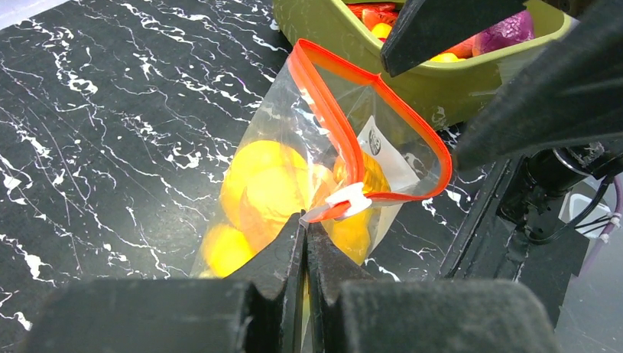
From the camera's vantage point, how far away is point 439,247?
39.5 centimetres

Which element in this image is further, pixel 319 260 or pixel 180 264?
pixel 180 264

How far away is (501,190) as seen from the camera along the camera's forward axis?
0.45m

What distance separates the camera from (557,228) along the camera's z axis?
0.43 meters

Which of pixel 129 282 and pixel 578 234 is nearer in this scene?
pixel 129 282

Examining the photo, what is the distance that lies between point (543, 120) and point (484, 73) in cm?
28.1

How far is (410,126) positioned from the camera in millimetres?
196

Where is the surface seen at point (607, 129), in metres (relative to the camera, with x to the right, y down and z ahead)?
(0.096, -0.015, 0.107)

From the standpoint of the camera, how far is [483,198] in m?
0.44

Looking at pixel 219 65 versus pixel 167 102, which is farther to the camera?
pixel 219 65

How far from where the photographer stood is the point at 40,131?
1.344ft

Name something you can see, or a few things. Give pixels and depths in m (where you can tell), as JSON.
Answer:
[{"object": "white slider", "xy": [348, 199], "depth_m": 0.118}, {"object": "zipper", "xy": [335, 110]}]

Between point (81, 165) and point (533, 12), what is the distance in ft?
1.94

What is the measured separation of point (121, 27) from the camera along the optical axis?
526 mm

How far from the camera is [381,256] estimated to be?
1.247ft

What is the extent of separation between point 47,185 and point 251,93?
0.28 metres

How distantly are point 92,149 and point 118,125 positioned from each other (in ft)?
0.15

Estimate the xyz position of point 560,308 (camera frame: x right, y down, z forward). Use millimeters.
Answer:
(285, 151, 373)
